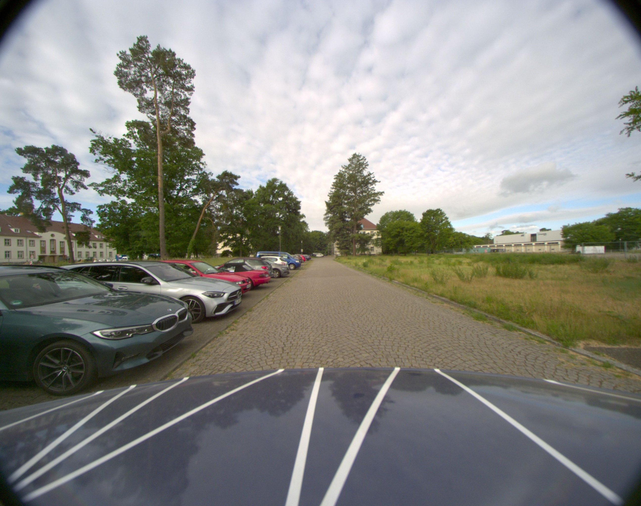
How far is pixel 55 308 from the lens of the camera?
13.1 feet

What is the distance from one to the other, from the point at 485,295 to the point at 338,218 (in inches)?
2270

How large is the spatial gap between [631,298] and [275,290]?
1180cm

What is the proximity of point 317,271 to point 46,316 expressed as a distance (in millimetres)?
17664

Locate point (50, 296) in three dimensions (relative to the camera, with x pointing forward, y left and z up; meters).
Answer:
(4.07, 4.90, -0.74)

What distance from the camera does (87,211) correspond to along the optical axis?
1666 inches

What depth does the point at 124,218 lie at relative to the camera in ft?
197

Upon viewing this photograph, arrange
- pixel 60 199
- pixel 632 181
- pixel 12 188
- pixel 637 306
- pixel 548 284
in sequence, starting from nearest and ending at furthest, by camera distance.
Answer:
pixel 637 306
pixel 632 181
pixel 548 284
pixel 12 188
pixel 60 199

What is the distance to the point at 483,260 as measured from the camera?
24366 millimetres

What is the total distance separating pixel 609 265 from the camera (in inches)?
519

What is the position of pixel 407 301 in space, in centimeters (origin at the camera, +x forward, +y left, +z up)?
(743, -283, -153)

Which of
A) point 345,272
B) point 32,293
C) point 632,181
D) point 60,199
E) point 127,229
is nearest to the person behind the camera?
point 32,293

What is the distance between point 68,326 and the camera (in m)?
2.79

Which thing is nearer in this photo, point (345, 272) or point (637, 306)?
point (637, 306)

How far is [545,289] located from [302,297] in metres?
8.80

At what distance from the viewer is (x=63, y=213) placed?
39743mm

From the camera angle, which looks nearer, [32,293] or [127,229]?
[32,293]

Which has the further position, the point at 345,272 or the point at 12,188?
the point at 12,188

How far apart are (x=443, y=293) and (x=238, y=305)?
21.5 feet

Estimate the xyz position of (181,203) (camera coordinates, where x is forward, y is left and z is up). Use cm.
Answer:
(4833, 3007, 1110)

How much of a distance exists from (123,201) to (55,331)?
76277mm

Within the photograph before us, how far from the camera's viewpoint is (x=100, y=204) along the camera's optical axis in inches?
2266

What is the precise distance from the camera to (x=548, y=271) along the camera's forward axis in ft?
43.9
